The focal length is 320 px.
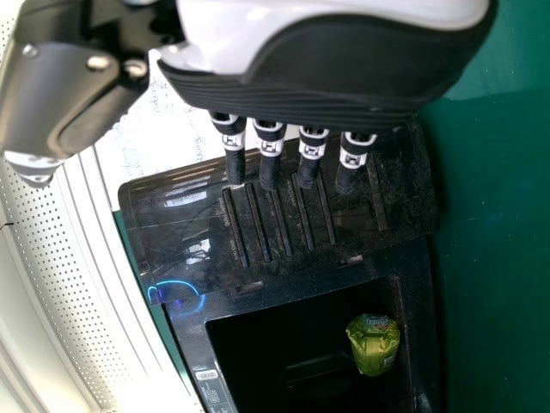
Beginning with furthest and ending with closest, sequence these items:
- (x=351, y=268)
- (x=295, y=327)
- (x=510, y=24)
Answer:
(x=295, y=327)
(x=351, y=268)
(x=510, y=24)

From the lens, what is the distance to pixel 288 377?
550 millimetres

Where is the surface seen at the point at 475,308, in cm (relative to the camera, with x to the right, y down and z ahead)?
(14.9, 9.0, 24.0)

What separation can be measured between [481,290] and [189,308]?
0.811ft

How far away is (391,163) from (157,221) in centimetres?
18.5

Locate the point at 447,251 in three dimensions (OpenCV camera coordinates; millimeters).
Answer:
(134, 45, 271)

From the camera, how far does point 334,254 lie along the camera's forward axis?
0.812 feet

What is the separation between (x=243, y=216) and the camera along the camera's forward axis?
0.236m

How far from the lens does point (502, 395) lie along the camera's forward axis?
20.7cm

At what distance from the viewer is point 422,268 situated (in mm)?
285

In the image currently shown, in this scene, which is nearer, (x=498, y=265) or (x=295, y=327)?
(x=498, y=265)

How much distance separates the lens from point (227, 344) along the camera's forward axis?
12.32 inches

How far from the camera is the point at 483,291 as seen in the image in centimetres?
22.6

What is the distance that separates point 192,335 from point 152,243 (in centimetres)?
10.0

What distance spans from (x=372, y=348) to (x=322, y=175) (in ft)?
0.641

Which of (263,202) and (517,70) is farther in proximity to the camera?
(263,202)

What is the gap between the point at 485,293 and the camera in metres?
0.223
